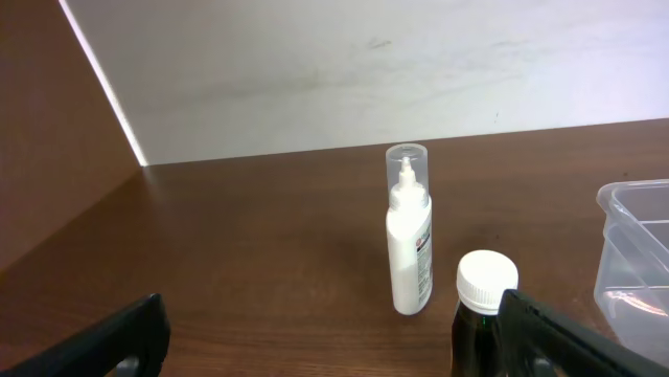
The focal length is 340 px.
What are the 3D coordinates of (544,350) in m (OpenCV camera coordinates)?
(0.046, 0.036, 0.075)

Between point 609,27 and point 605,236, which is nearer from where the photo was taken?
point 605,236

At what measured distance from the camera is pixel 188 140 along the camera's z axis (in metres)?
0.708

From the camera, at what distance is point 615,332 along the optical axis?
25.2 centimetres

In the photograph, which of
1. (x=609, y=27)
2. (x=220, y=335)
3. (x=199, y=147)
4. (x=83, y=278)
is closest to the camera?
(x=220, y=335)

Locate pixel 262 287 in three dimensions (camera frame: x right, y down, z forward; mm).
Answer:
(-75, 103, 355)

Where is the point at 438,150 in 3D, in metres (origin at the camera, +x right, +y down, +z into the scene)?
(0.177, -0.066, 0.580)

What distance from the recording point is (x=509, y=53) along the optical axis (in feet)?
1.734

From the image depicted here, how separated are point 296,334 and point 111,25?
2.098 feet

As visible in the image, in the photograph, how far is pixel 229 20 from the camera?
1.869 feet

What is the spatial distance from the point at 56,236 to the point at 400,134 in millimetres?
600

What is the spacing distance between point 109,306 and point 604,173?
62.0 cm

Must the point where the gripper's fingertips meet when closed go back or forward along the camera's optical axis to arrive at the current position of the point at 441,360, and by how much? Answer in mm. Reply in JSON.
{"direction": "forward", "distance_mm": 159}

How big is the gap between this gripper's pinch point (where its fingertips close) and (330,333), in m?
0.217

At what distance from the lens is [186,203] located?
22.11 inches

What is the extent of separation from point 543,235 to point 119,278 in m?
0.490

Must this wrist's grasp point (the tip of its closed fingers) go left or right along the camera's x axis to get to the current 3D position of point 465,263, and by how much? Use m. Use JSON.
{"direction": "right", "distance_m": 0.072}

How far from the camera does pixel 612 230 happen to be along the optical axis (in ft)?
0.760

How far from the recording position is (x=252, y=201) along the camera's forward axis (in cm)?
52.7

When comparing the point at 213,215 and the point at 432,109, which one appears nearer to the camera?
the point at 213,215

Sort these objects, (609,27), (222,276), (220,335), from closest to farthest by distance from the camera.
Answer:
(220,335), (222,276), (609,27)

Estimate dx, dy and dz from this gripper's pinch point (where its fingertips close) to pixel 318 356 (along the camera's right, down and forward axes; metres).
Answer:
(-0.013, 0.102, 0.180)

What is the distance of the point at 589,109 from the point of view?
553 mm

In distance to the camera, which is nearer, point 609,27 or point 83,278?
point 83,278

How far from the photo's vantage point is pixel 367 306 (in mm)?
312

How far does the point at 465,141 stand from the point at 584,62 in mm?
208

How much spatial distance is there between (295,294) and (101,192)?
0.519 meters
